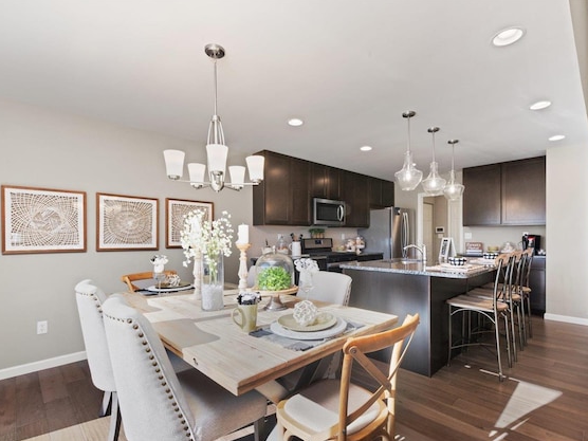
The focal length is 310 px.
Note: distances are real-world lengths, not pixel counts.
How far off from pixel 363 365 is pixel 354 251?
193 inches

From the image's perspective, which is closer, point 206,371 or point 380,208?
point 206,371

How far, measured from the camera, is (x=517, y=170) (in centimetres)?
484

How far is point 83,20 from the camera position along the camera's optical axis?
5.41ft

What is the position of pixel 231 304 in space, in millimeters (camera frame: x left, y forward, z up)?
(416, 2041, -554)

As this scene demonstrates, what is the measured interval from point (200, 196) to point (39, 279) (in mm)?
1763

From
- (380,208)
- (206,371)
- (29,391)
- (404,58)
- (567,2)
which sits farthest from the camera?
(380,208)

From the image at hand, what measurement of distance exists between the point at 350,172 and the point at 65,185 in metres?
4.24

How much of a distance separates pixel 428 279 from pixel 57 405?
119 inches

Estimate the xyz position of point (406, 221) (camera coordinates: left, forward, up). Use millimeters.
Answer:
(-2255, 6179, -21)

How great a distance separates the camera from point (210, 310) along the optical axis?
1.84 m

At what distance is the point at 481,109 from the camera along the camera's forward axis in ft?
9.38

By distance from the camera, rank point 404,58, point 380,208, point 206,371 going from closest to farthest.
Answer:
point 206,371 < point 404,58 < point 380,208

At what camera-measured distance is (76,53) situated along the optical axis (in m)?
1.95

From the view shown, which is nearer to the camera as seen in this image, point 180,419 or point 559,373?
point 180,419

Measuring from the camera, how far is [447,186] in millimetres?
3898

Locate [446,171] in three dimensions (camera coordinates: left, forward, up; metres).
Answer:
(-2.91, 5.88, 0.93)

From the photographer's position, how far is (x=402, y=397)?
230 centimetres

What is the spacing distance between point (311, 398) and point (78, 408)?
1.87 m

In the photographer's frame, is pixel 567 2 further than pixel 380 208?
No

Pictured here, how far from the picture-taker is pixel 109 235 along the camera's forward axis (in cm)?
316

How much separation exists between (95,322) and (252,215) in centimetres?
287

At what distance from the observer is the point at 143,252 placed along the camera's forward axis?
339 cm
